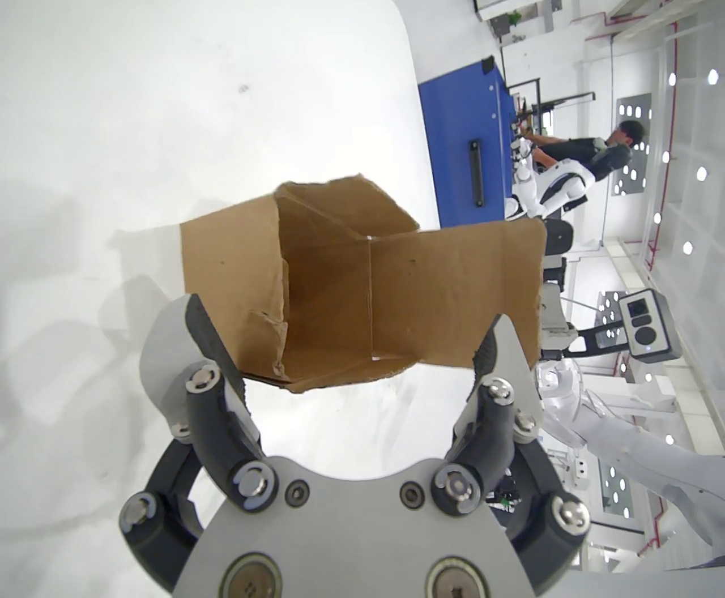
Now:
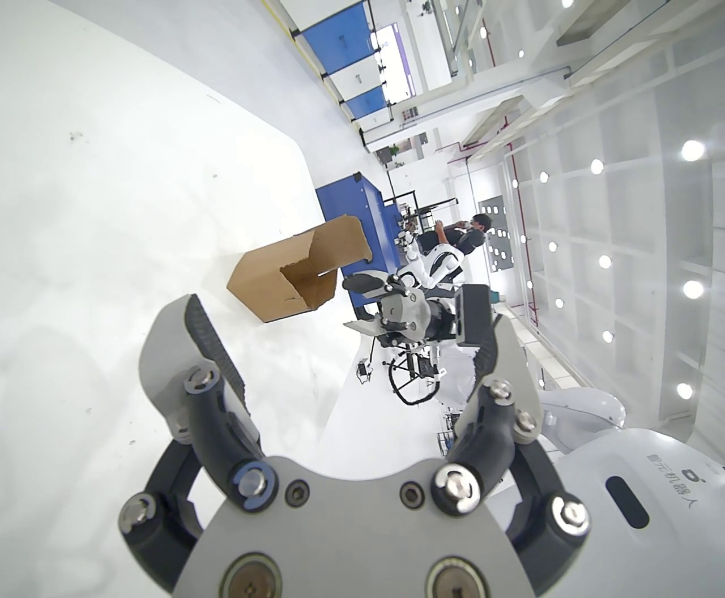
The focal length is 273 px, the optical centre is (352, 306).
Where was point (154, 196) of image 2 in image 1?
[99, 171]
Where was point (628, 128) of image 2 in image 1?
out of view
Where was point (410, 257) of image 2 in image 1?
[520, 176]
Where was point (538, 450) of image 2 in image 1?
on the gripper
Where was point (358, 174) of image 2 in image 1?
[488, 61]
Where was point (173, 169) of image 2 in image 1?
[146, 91]
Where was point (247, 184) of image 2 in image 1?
[310, 95]
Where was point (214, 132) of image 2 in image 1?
out of view
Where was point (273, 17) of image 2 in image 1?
out of view
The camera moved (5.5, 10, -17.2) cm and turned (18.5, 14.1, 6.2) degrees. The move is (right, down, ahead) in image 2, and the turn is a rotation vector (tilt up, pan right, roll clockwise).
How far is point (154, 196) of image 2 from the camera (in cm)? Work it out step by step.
Match in image 1: (99, 171)
Lens distortion: too large to triangulate
Depth ≈ 26.9 cm
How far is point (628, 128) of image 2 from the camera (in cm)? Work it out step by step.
Match in image 1: out of view, so can't triangulate
Depth ≈ 396.7 cm
